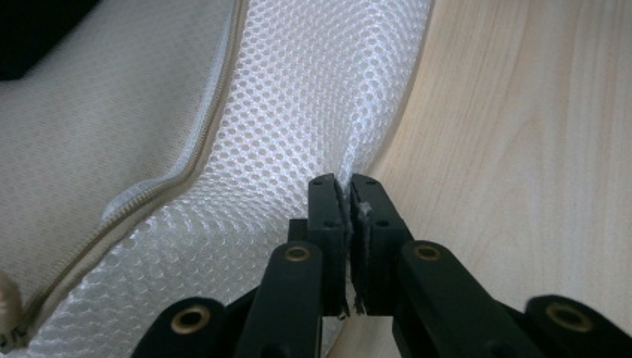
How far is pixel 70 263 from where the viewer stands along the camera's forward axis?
0.312 ft

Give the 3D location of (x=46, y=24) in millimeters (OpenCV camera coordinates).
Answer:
(-116, -66, 138)

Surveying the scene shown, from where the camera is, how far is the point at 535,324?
53 millimetres

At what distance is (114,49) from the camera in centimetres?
13.7

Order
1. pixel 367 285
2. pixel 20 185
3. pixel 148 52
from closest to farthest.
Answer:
1. pixel 367 285
2. pixel 20 185
3. pixel 148 52

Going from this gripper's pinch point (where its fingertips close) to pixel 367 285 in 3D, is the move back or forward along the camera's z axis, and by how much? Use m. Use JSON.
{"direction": "back", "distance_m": 0.037}

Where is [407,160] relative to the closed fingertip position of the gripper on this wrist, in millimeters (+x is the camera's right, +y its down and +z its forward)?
(24, -14, 4)

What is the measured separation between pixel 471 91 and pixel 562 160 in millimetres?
42

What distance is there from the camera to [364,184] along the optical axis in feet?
0.302

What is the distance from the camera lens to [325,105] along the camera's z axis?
0.112 metres

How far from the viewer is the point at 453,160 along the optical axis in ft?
0.391

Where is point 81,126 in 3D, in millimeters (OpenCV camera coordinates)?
(-81, -18, 110)

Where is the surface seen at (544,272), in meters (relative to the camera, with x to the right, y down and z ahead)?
(0.077, 0.031, 0.108)

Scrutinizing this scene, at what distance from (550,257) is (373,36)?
97mm

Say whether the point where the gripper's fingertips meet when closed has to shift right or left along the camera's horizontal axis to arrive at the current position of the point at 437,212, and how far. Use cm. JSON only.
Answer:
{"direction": "right", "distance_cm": 3.3}

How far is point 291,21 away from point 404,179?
0.076 metres

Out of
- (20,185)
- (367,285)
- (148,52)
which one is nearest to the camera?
(367,285)

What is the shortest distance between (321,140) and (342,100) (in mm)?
16

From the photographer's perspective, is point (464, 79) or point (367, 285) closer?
point (367, 285)

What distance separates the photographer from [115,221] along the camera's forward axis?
3.82 inches

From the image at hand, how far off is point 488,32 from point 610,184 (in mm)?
75

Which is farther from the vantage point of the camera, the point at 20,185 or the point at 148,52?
the point at 148,52

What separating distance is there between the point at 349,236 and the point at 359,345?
0.097ft

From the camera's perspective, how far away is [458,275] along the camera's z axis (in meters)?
0.061

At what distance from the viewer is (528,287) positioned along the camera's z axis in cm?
10.6

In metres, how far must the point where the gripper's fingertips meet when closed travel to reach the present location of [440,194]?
0.035
